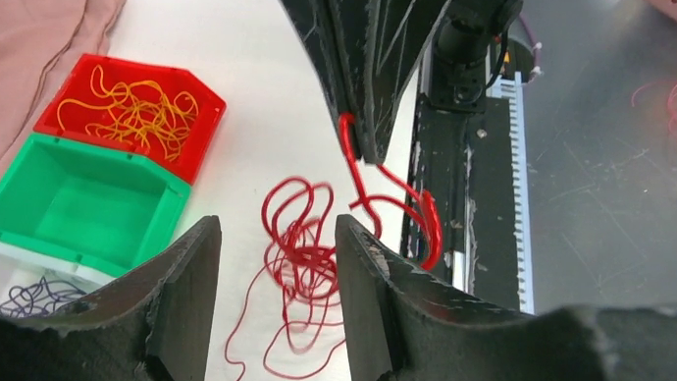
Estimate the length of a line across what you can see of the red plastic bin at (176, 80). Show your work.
Actual size ≈ 18.2 cm
Edge pixels: (63, 84), (212, 135)
Size in the image = √((212 − 63)² + (135 − 84)²) = 157 px
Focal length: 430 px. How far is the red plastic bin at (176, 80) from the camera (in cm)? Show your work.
Distance = focal length × actual size ÷ size in the image = 430 × 18.2 ÷ 157 = 49.8 cm
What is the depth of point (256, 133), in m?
0.539
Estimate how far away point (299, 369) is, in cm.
40.7
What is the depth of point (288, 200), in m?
0.490
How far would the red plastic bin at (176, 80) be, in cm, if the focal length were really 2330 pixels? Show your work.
Distance = focal length × actual size ÷ size in the image = 2330 × 18.2 ÷ 157 = 270.1 cm
